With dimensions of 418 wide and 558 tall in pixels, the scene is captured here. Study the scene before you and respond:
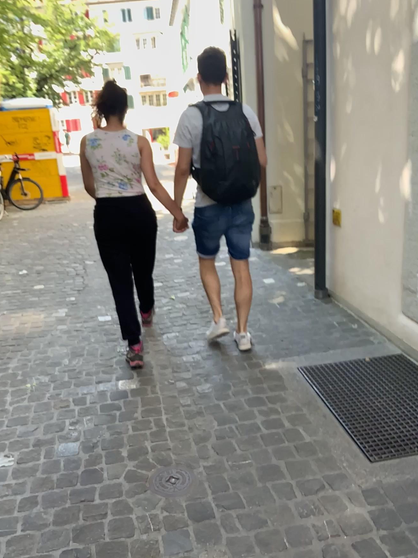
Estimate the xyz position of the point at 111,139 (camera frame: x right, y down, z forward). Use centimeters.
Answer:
(-57, -81, 298)

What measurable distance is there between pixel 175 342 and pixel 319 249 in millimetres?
1394

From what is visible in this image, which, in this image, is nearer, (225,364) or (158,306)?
(225,364)

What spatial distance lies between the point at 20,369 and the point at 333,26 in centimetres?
305

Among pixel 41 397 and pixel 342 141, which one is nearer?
pixel 41 397

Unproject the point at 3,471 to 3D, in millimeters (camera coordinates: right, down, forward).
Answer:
(-885, 830, 2190)

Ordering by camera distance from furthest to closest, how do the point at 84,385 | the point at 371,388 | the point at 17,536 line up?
the point at 84,385 > the point at 371,388 > the point at 17,536

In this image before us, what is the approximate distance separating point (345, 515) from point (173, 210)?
6.03 feet

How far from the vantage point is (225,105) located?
9.30 feet

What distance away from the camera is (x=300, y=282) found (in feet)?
15.2

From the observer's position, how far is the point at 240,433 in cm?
240

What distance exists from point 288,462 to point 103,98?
86.8 inches

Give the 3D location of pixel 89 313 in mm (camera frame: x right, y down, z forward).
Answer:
(-962, 281, 4125)

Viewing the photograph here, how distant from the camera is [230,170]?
278cm

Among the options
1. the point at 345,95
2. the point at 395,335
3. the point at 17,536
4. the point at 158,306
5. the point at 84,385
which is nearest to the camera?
the point at 17,536

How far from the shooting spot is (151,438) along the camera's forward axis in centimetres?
240

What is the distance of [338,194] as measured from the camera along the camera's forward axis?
3771 millimetres

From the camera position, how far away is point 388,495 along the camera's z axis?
1.94 m

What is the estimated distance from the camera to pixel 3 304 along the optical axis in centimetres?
445

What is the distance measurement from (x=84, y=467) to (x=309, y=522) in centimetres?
97

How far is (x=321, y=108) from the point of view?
12.4 feet

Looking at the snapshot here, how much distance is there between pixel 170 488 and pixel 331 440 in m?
0.75

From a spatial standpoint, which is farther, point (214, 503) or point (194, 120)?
point (194, 120)
